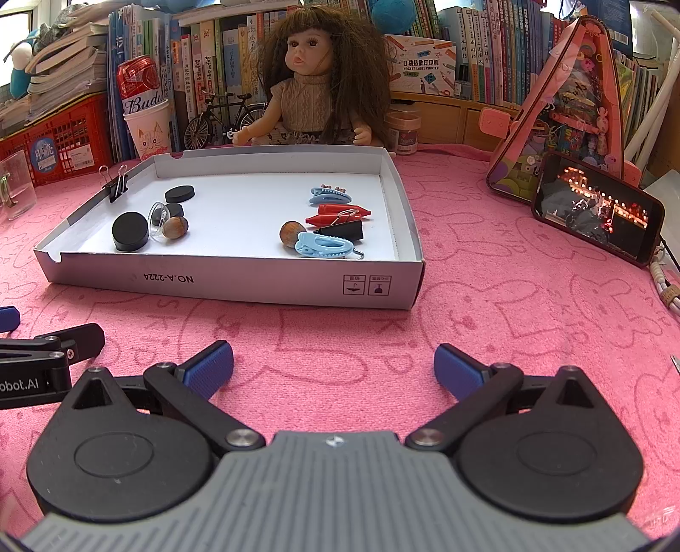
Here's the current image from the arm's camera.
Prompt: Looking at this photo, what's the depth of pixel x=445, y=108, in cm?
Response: 44.3

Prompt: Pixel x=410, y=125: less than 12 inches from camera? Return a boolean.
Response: false

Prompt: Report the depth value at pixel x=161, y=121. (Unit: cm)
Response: 40.0

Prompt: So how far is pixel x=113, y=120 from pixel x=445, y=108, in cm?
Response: 58.5

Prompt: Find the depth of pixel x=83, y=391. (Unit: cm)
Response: 6.2

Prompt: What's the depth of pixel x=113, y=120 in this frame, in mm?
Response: 425

